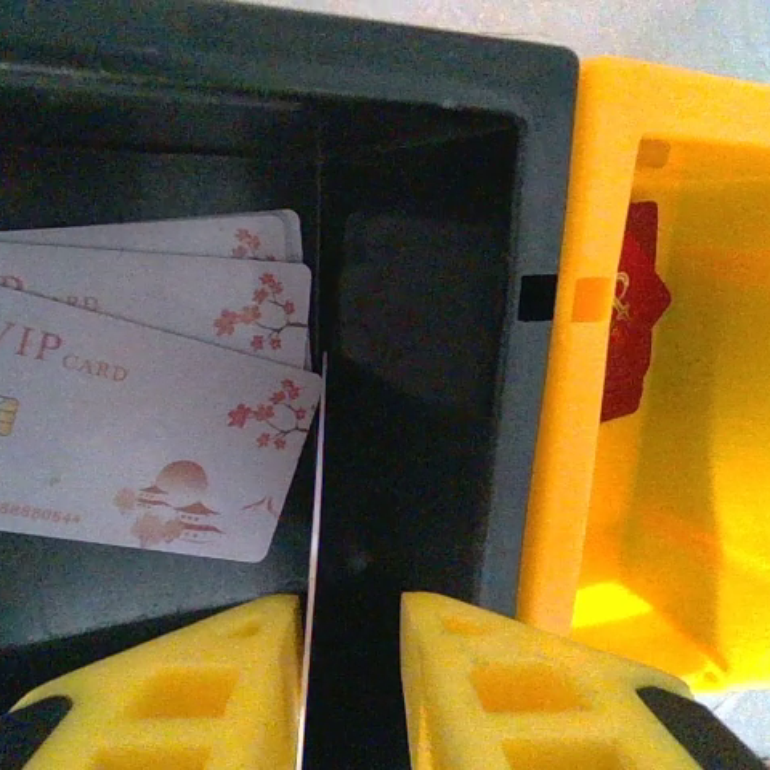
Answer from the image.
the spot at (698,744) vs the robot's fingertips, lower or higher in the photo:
lower
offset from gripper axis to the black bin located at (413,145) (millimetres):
right by 11, up by 62
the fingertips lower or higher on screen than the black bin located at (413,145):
lower
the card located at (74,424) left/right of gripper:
left
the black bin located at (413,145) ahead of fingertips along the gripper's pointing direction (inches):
2.1
